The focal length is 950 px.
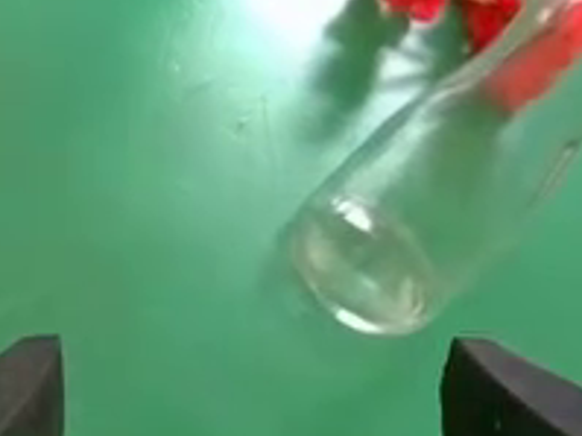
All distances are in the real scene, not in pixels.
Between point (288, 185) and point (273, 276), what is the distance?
1.80 inches

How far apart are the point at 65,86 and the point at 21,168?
4.5 cm

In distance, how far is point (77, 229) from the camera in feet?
1.027

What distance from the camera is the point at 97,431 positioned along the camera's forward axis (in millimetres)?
278

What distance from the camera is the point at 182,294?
0.321 metres

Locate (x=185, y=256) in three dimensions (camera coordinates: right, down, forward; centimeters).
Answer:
(-3.8, 1.3, 33.0)

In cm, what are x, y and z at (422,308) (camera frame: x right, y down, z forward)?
(4.5, 3.3, 35.2)

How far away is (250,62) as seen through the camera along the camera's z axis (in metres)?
0.404

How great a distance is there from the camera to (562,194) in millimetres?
461

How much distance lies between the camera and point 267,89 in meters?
0.400

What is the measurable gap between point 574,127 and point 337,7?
8.28 inches

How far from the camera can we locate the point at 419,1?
18.23 inches

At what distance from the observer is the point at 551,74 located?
0.258 m

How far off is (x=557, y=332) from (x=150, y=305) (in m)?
0.181

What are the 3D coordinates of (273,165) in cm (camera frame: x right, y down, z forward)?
(-0.9, -2.1, 37.7)

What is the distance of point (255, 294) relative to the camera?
1.104 ft

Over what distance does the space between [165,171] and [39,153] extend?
0.048m

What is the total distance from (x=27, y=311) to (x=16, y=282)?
11 millimetres
